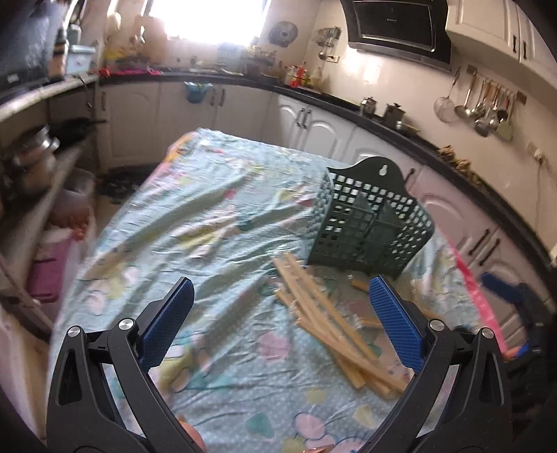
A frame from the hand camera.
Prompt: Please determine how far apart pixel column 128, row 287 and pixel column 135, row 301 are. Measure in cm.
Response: 2.2 cm

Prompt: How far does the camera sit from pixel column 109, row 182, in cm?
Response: 108.9 cm

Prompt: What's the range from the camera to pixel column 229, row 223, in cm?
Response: 32.2 cm

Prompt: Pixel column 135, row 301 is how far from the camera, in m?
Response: 0.183 m

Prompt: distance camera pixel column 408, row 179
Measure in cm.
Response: 74.4 cm

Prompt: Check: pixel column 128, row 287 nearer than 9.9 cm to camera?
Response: no

